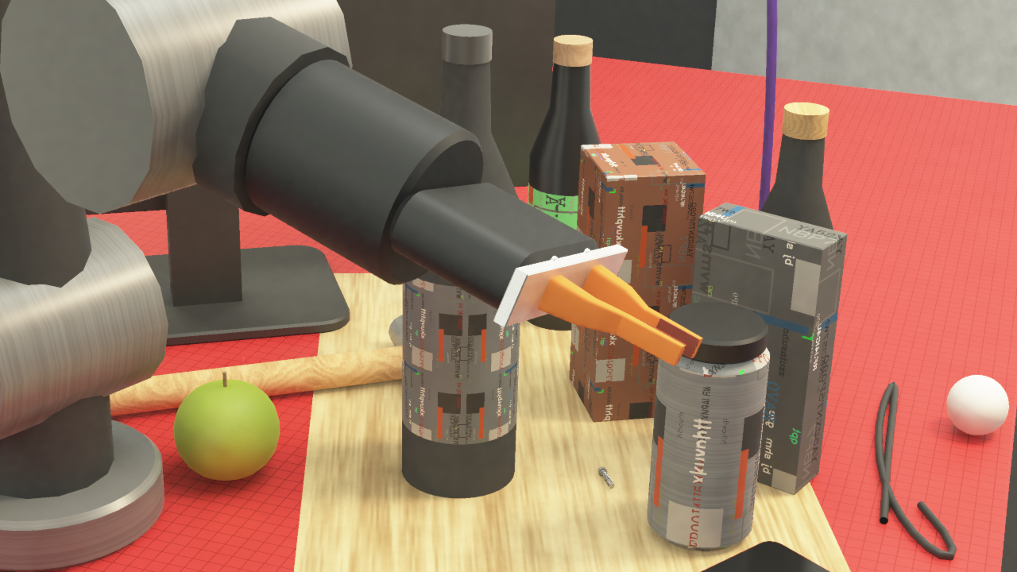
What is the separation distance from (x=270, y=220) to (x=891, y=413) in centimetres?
62.0

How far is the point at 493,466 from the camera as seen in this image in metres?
1.05

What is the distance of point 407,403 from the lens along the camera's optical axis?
1046 mm

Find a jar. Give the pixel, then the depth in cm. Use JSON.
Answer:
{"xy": [709, 430], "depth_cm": 96.3}

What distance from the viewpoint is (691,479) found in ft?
3.21

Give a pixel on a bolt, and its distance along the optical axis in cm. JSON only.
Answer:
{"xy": [605, 477], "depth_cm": 107.4}

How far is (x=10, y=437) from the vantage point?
954mm

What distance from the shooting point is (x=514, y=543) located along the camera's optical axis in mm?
1004

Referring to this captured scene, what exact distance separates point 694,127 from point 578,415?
2.363 feet

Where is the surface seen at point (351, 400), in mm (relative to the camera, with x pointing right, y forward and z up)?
(-114, 1174, -83)

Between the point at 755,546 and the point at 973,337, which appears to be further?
the point at 973,337

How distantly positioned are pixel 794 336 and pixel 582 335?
0.19m

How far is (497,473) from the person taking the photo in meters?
1.06

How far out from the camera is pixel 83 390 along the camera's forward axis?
3.121 feet

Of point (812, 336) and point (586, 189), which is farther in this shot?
point (586, 189)

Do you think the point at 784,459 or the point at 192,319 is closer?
the point at 784,459

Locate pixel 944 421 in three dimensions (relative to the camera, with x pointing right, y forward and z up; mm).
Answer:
(317, 1174, -98)

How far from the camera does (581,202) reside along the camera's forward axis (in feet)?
3.78

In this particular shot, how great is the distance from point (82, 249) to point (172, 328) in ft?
1.03
